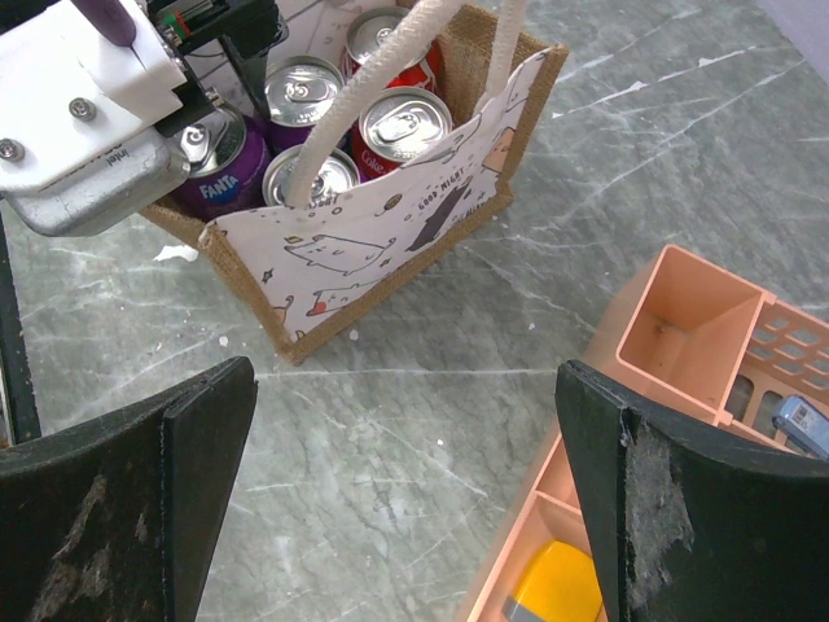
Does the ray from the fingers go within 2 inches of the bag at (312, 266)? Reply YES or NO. NO
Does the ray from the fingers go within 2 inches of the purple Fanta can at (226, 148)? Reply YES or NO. NO
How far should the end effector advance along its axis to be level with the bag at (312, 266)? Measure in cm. 11.3 centimetres
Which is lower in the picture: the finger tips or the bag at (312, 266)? the finger tips
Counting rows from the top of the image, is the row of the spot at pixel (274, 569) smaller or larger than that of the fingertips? larger
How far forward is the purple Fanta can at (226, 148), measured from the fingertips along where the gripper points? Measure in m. 0.153 metres
